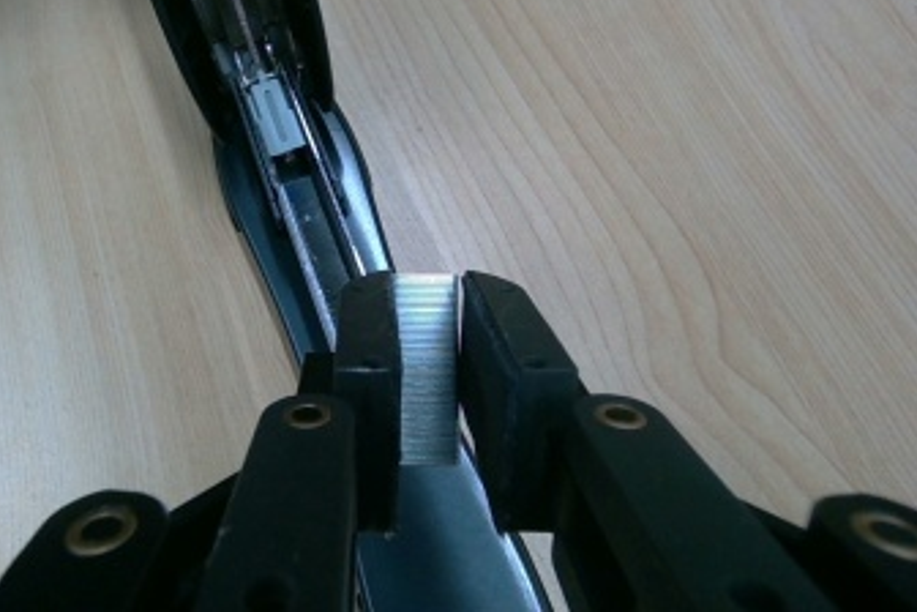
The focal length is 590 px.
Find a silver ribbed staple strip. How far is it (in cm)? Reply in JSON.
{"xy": [421, 290], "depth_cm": 11.0}
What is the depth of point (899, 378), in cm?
19.1
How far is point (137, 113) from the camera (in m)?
0.24
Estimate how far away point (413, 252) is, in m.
0.22
